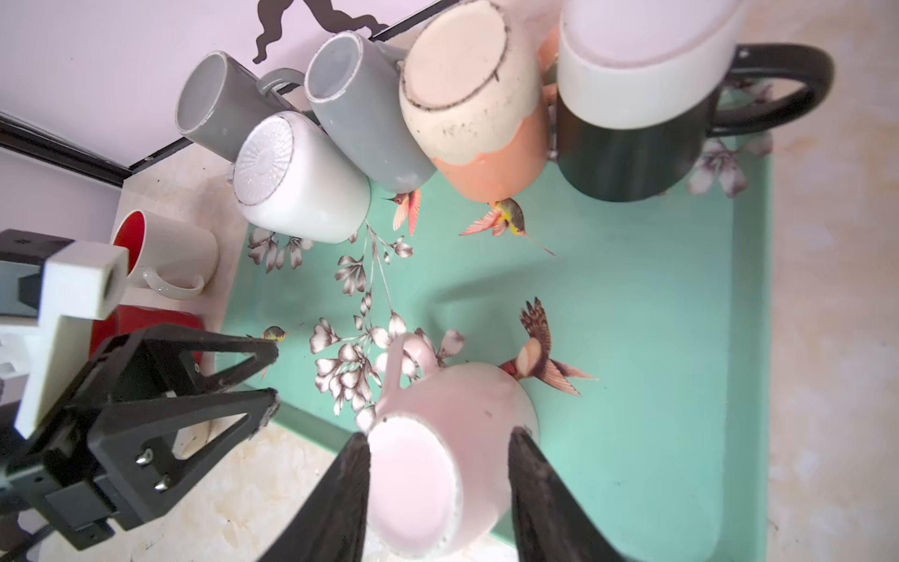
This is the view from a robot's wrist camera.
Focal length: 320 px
camera to the grey mug at 351,75 distance pls
Use meters.
0.207m

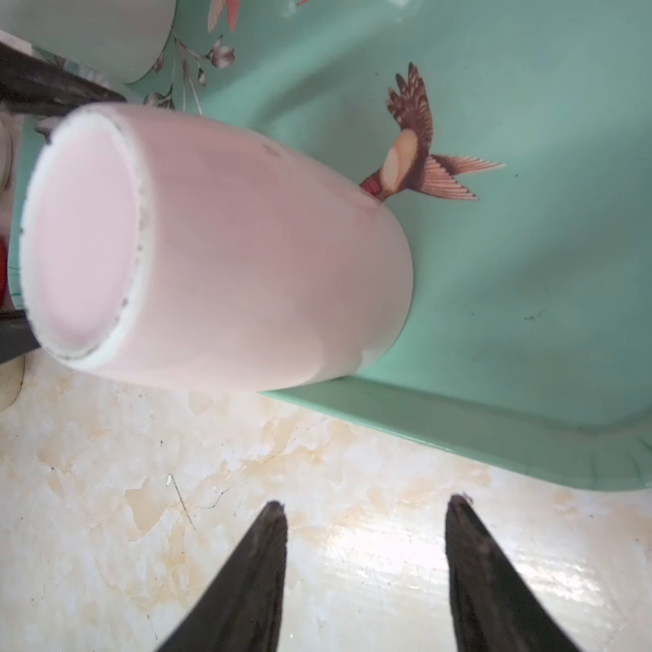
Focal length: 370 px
camera to the mug at 217,265 distance pls
Use meters.
0.085m

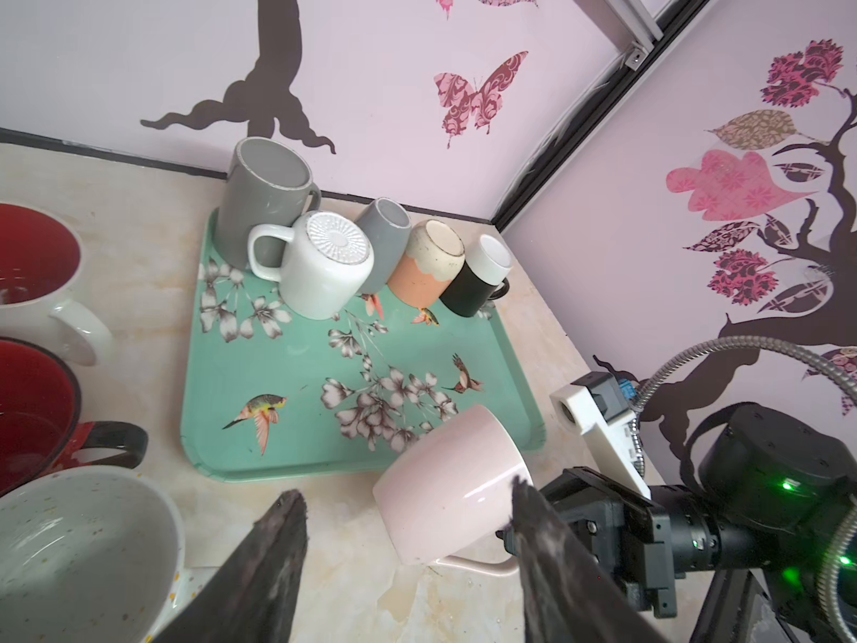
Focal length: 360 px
camera to the teal flowered tray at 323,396 distance pls
Use meters.
0.374m

